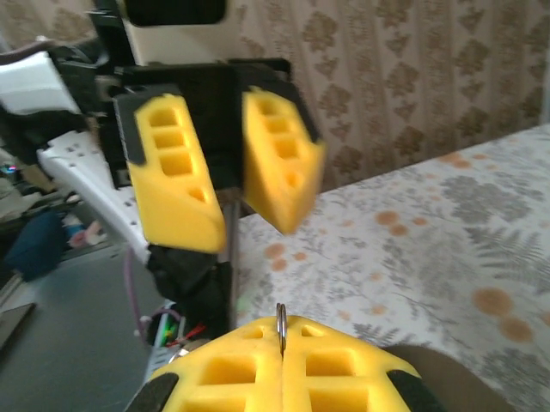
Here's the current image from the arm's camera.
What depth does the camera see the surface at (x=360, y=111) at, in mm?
About 702 mm
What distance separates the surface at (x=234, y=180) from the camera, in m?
About 0.187 m
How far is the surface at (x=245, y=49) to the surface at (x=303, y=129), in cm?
About 55.7 cm
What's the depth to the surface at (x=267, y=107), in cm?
About 14.7 cm
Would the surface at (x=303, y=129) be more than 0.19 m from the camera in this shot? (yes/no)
No
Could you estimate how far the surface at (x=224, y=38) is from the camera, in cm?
About 15.5 cm
